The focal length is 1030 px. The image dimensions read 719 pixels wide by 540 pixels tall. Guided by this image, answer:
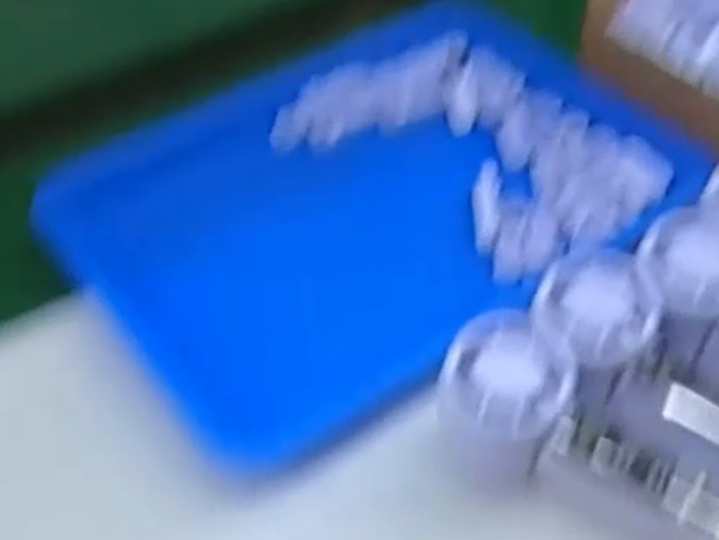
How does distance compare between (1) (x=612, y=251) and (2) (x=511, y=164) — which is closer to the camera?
(1) (x=612, y=251)

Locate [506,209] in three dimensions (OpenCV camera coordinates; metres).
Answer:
(0.085, -0.035, 0.595)

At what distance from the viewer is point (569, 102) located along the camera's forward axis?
0.663 metres

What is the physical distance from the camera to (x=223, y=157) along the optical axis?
663 millimetres

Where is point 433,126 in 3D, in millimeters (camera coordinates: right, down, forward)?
(49, -94, 678)

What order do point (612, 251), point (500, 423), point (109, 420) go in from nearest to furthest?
point (500, 423), point (612, 251), point (109, 420)

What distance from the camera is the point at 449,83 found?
69.0cm

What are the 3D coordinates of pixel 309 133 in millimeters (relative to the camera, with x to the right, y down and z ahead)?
(-33, -90, 676)

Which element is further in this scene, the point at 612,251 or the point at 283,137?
the point at 283,137

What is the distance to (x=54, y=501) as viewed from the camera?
555mm

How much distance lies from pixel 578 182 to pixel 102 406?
306mm

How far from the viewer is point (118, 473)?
1.851 ft

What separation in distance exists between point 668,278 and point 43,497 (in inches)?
13.42

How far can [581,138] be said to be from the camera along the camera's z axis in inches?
25.24

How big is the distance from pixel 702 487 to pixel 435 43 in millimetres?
380

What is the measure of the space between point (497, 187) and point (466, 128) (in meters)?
0.086

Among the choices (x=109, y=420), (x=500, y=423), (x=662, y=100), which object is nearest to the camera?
(x=500, y=423)

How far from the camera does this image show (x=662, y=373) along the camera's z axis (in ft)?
1.584

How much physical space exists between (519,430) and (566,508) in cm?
4.6

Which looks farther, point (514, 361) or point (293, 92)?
point (293, 92)

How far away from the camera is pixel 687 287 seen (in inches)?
19.48

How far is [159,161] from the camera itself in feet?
2.129

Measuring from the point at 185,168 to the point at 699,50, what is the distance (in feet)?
1.064
